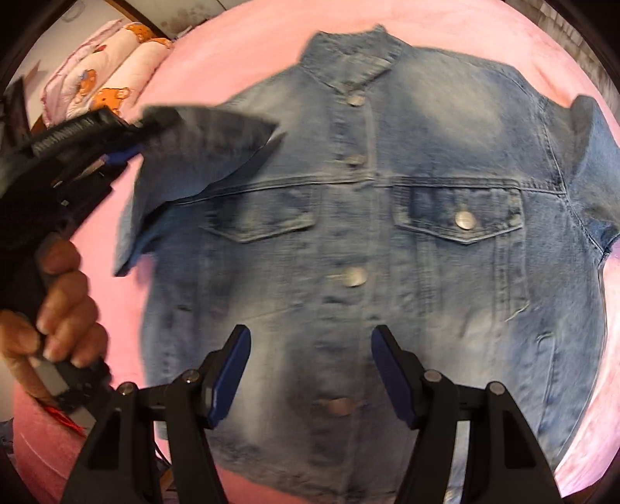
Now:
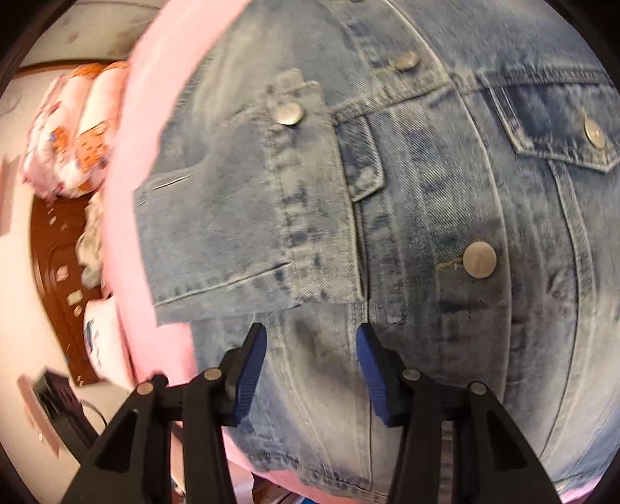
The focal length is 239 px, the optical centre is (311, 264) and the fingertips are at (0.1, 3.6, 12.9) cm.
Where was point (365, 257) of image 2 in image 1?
[287, 263]
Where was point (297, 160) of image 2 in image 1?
[267, 197]
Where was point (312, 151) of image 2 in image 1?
[277, 194]
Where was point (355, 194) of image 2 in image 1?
[291, 226]
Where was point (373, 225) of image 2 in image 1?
[298, 246]
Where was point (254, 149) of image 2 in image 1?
[242, 183]
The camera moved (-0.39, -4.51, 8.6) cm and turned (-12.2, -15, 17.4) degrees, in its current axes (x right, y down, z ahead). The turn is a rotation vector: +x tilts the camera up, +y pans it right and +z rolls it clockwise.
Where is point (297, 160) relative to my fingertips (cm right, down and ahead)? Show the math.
Match in image 1: (267, 197)
Lens distortion: too large to triangulate
Depth by eye ≈ 12.7 cm
Right of the camera ≈ -0.8 cm
Down from the camera ≈ -5.9 cm
From the fingertips = (right, down, depth) − fingertips = (-0.8, -5.9, 12.7) − (0.1, 3.6, 12.9) = (-0.9, -9.5, -0.2) cm
Between the fingers? no
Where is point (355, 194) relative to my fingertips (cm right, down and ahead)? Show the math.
Match in image 1: (291, 226)
Lens distortion: too large to triangulate
Depth by eye ≈ 11.3 cm
Right of the camera ≈ 2.2 cm
Down from the camera ≈ -3.5 cm
From the fingertips = (right, down, depth) − fingertips = (2.2, -3.5, 11.3) − (0.1, 3.6, 12.9) = (2.1, -7.1, -1.6) cm
Between the fingers? no
